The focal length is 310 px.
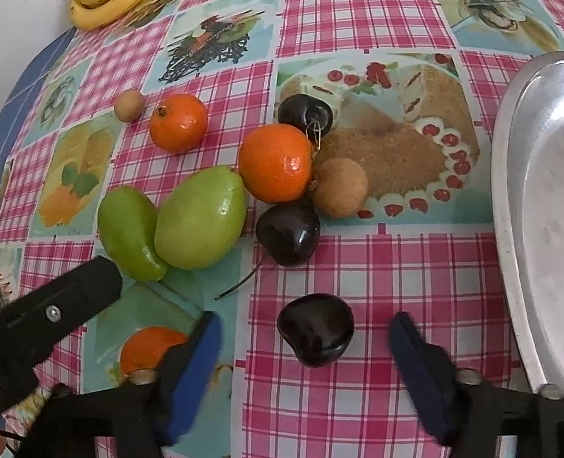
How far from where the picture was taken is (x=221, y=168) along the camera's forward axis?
0.128 m

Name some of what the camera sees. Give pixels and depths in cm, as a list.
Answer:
- dark glossy cherry (314, 335): 10.9 cm
- round silver metal tray (524, 175): 11.6 cm

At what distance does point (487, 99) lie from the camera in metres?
0.138

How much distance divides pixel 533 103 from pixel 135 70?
0.315 meters

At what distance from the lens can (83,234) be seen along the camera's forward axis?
194 mm

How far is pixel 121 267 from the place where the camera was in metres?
0.149

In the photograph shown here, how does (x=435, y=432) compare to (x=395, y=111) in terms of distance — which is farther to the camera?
(x=395, y=111)

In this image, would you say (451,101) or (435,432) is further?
(451,101)

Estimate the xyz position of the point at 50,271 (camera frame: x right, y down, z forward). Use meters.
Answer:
(-0.192, 0.033, 0.198)

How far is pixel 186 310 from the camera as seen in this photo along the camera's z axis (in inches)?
5.93

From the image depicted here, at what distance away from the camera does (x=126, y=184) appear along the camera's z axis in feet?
0.637

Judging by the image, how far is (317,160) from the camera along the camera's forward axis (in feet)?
0.513

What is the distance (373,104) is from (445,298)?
0.110 m

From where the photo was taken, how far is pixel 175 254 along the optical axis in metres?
0.130

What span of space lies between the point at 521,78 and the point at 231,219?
0.514 ft

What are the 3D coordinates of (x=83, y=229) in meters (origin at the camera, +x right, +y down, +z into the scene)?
(-0.150, 0.000, 0.196)

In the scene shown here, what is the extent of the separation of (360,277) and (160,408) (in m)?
0.098

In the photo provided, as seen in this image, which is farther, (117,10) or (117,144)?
(117,10)
